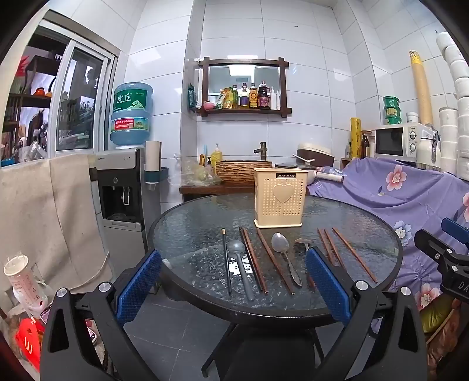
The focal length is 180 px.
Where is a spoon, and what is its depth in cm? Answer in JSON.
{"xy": [280, 245], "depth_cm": 36.2}
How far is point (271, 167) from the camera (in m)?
1.162
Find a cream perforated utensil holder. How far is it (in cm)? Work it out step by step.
Pixel: (280, 189)
Endpoints: (280, 168), (280, 227)
Size in the image = 227 − 168 = 59 px
Real size ≈ 16.1 cm
Distance = focal length × real size / size in the image = 180 × 16.1 / 59 = 49.1 cm
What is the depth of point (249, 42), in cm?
120.8
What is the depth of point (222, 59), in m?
1.226
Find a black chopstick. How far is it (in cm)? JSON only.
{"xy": [223, 233], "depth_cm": 44.3}
